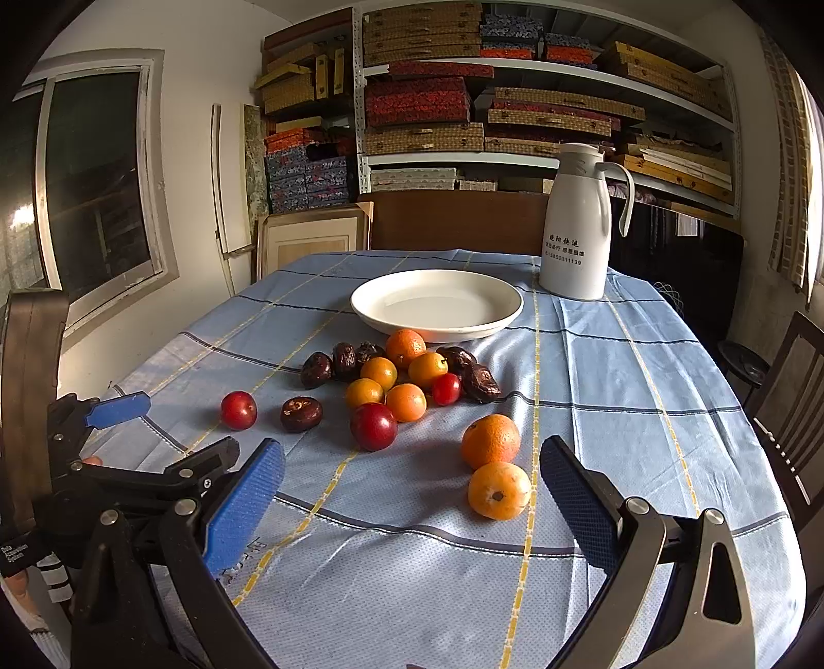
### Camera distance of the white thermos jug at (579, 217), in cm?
47.3 cm

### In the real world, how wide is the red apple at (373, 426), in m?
0.037 m

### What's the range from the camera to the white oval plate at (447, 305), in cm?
50.3 cm

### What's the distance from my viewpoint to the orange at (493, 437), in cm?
22.1 cm

